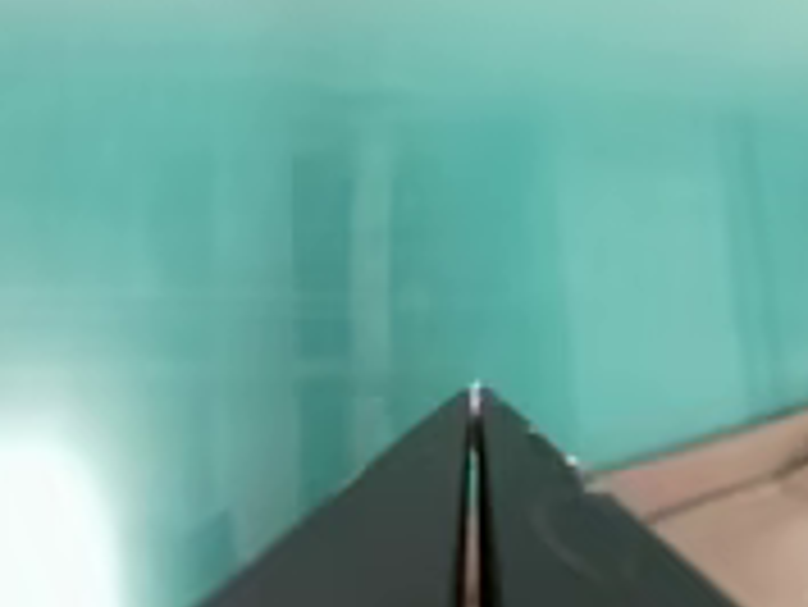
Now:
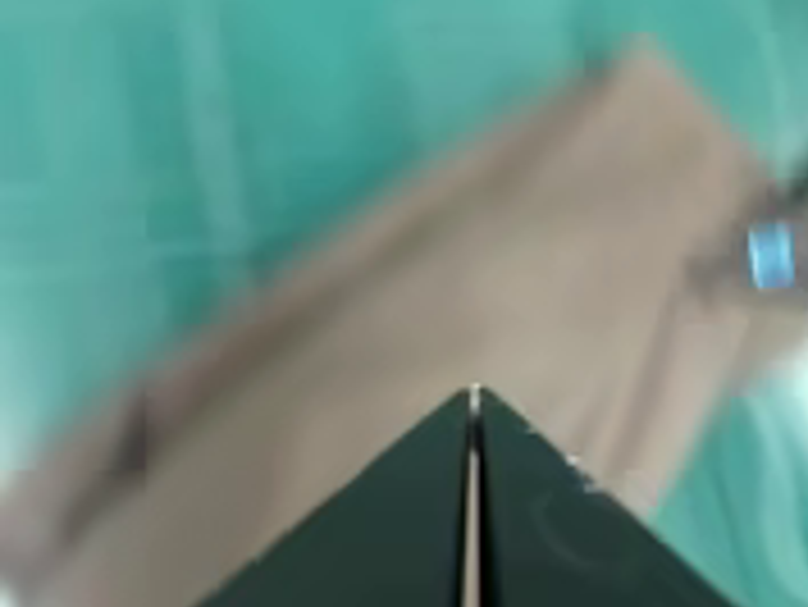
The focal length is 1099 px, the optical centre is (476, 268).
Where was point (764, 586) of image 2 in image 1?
out of view
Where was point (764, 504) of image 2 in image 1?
out of view
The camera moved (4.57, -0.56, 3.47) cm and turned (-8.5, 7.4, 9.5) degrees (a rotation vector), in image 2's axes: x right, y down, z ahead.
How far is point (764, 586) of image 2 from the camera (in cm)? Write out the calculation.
Match in image 1: out of view, so can't triangulate
Depth by eye ≈ 52.7 cm
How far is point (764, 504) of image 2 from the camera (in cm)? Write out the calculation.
Match in image 1: out of view, so can't triangulate
Depth by eye ≈ 53.8 cm
